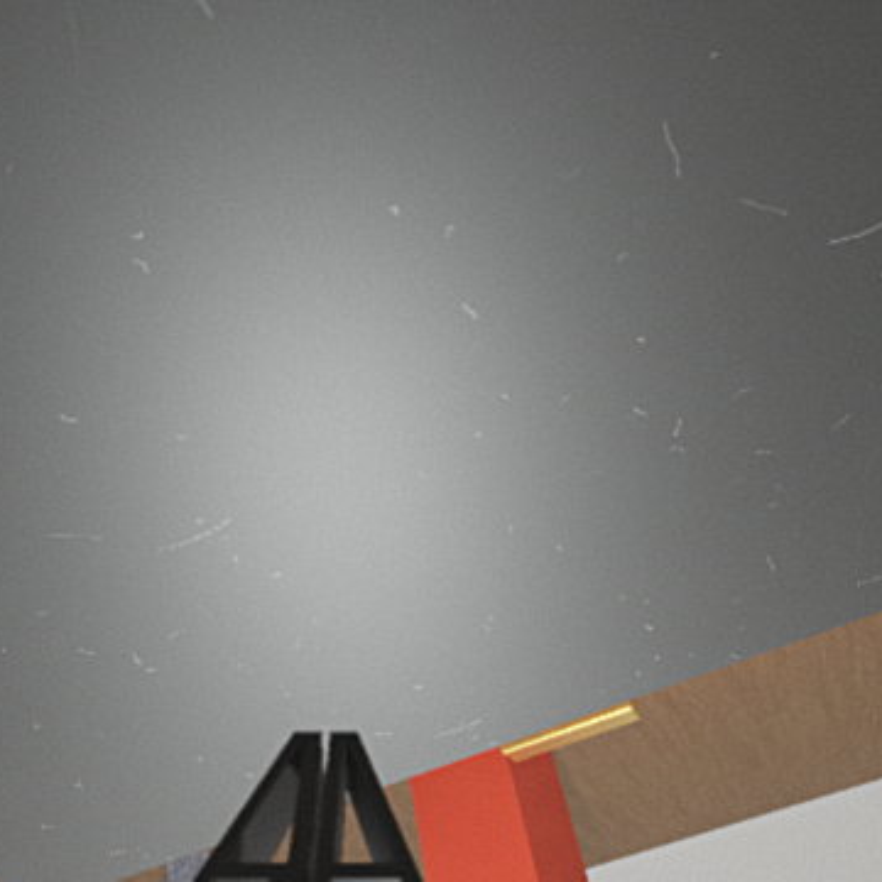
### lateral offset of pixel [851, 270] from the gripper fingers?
12.0 centimetres to the right.

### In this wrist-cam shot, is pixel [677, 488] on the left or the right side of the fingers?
Right.

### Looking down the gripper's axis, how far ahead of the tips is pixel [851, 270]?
11.5 centimetres.

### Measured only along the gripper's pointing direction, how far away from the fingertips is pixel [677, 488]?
14.0 centimetres.

